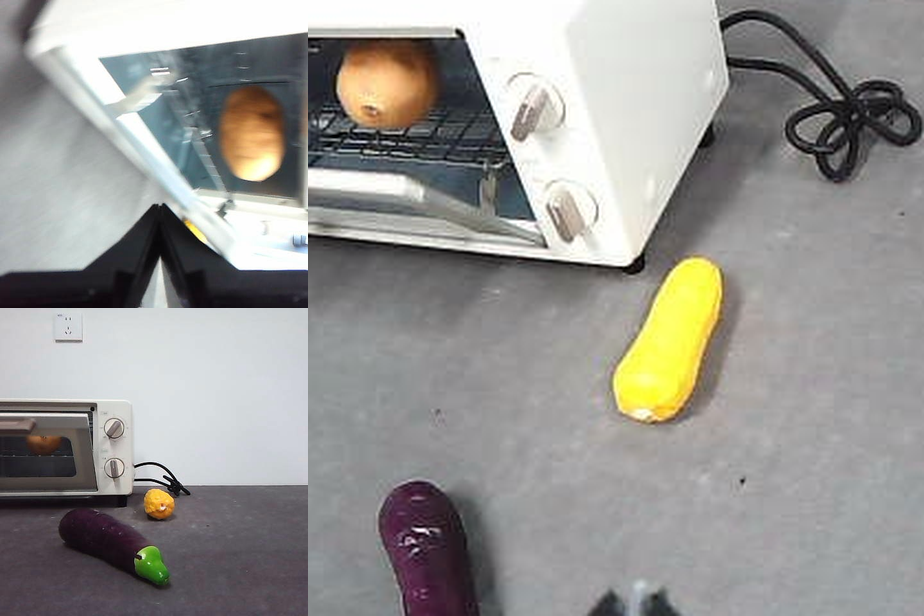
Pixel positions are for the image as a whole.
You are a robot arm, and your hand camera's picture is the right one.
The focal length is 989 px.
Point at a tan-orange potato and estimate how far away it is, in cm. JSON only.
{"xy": [383, 84], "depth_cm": 62.0}
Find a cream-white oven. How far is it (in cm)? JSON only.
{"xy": [582, 29], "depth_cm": 55.0}
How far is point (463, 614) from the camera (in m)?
0.524
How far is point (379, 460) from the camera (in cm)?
63.7
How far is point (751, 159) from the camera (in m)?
0.750
